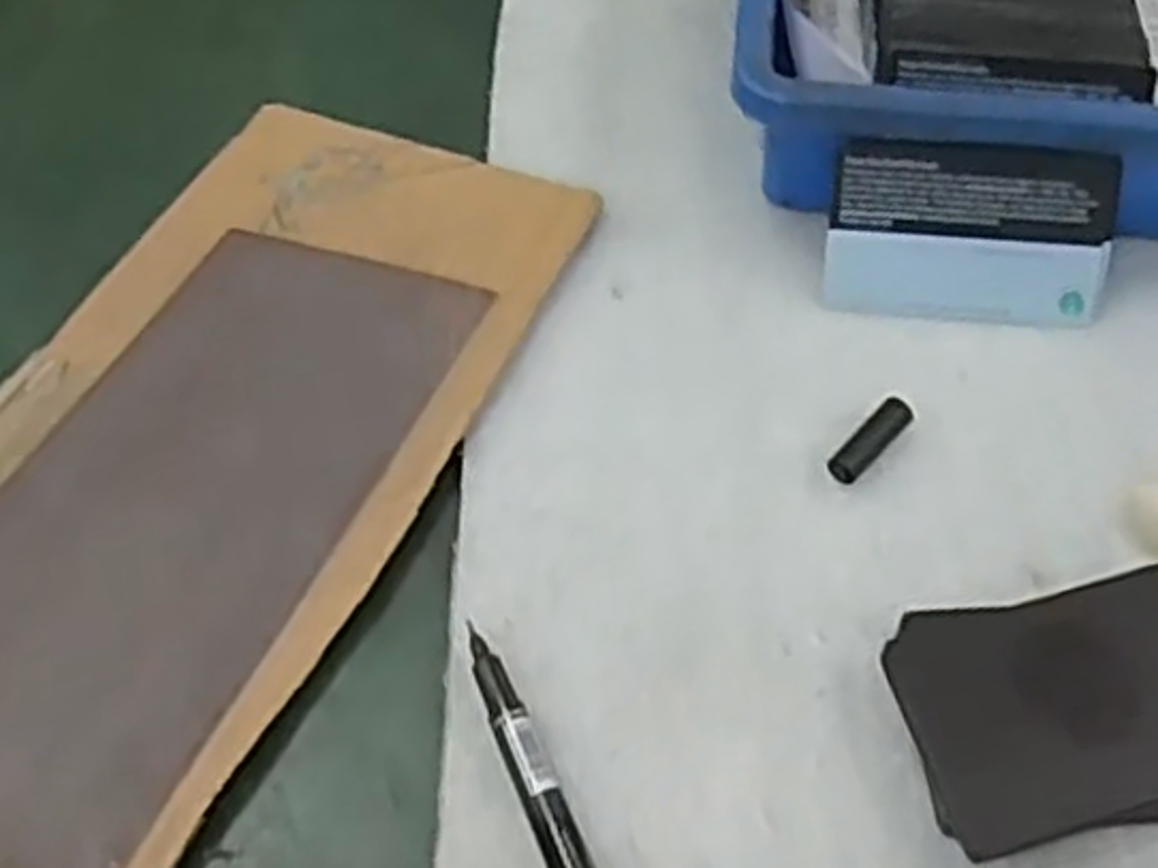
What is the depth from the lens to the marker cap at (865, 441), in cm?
38.5
